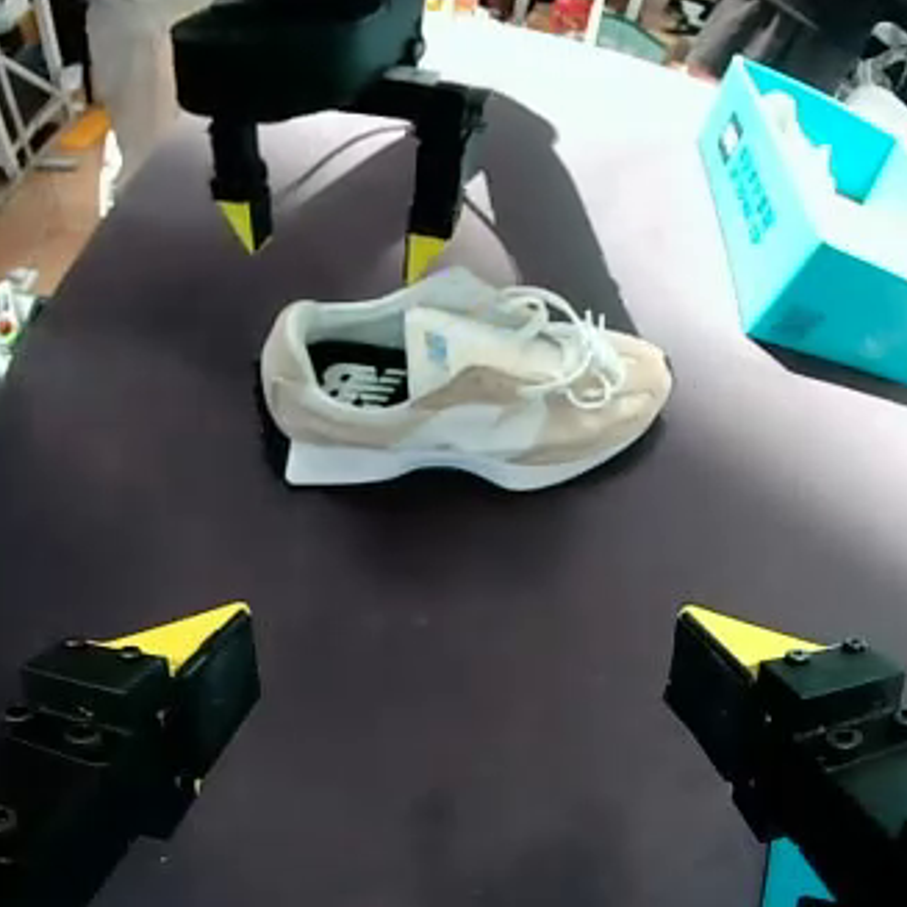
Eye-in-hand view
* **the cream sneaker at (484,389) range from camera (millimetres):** 322
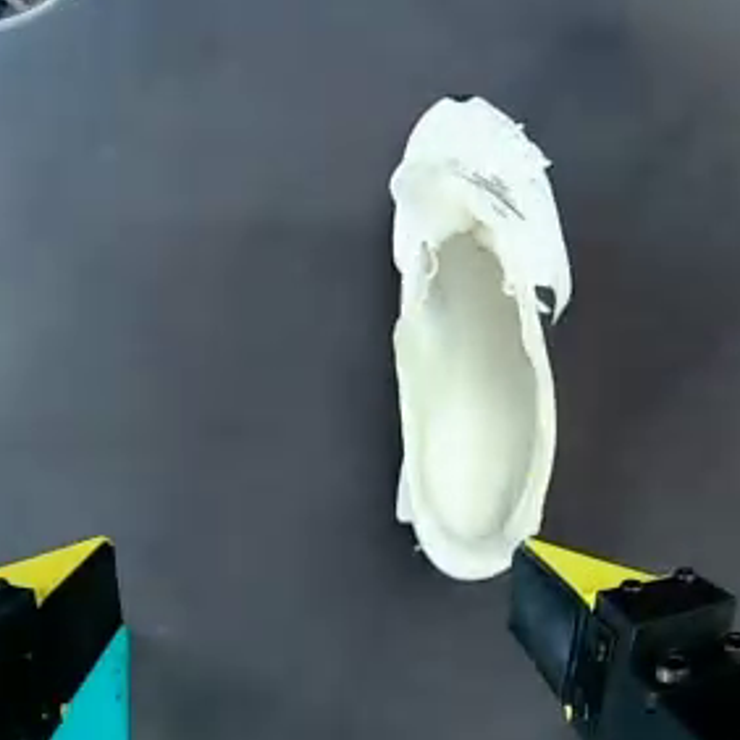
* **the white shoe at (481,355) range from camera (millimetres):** 270
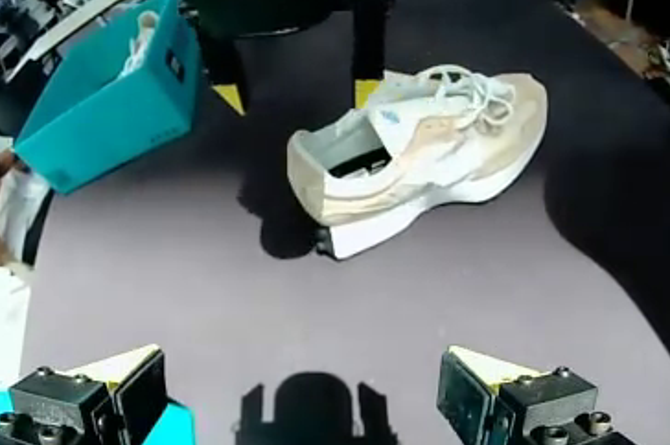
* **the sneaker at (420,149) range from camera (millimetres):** 300
